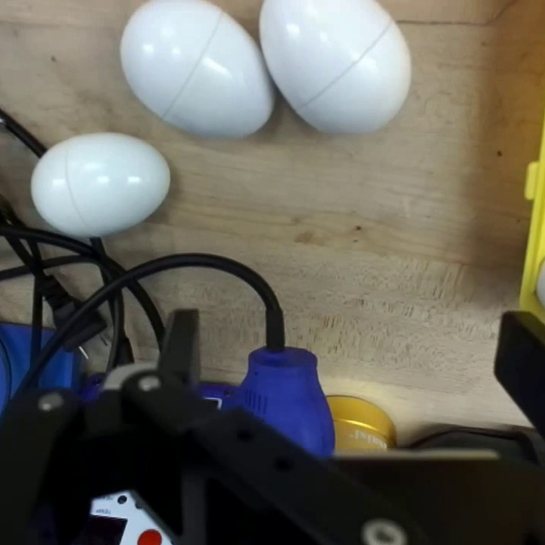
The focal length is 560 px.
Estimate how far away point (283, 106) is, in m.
0.24
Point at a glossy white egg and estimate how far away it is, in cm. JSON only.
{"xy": [331, 40], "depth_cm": 18.2}
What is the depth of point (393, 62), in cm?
18.8
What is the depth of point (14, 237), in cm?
26.7
